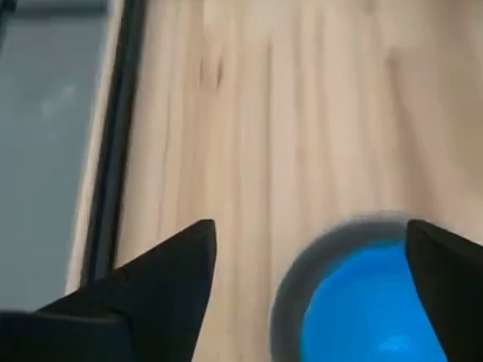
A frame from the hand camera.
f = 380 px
* **required vertical gripper shift to the light blue bowl at column 371, row 310, wrist frame:** 12.4 cm down
* **the light blue bowl at column 371, row 310 depth along approach from the jaw tips:** 11.9 cm
